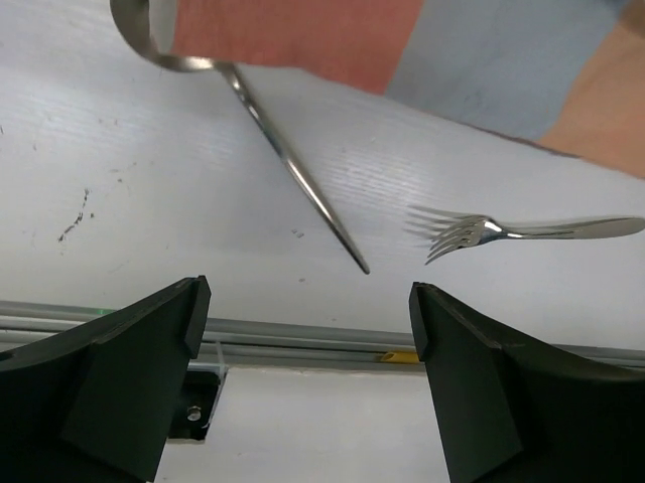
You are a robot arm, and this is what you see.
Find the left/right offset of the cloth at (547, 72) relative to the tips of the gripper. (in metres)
0.122 to the right
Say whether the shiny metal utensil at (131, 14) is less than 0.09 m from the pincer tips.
no
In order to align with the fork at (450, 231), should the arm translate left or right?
right
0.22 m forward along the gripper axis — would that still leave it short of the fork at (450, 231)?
no
